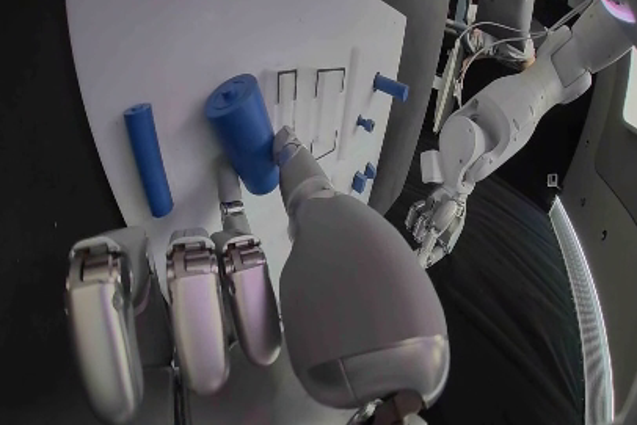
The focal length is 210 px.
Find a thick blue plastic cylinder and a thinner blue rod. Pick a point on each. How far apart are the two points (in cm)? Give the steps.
Thick blue plastic cylinder: pixel (243, 135), depth: about 11.5 cm
Thinner blue rod: pixel (148, 160), depth: about 9.4 cm
Gap across the image: about 4.9 cm
Depth gap = 11.5 - 9.4 = 2.1 cm
Straight-line distance = sqrt(gap across the image^2 + depth gap^2) = sqrt(4.9^2 + 2.1^2) = 5.3 cm
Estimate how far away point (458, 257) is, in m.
0.93
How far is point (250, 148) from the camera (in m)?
0.12
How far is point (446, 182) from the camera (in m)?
0.32
